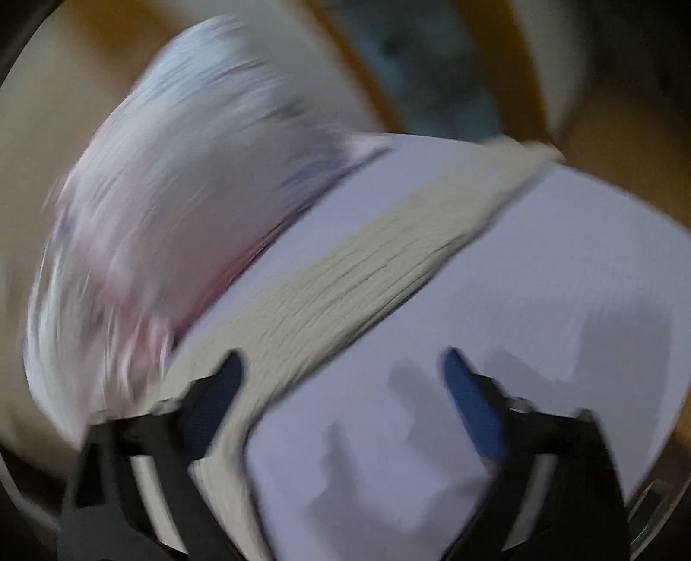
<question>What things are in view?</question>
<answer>A bed with a pale sheet, pillows, a folded cream cloth and two gripper fingers are in view.</answer>
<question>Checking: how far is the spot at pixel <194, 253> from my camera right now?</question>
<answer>Its depth is about 328 mm.</answer>
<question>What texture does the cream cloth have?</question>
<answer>It has creases or ridges running along its length.</answer>
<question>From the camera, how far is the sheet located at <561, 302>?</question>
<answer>Looks like 122 mm.</answer>
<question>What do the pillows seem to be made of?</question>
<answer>Soft fabric with stuffing</answer>
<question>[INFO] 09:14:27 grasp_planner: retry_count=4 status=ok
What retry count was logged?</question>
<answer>The logged retry count was 4.</answer>
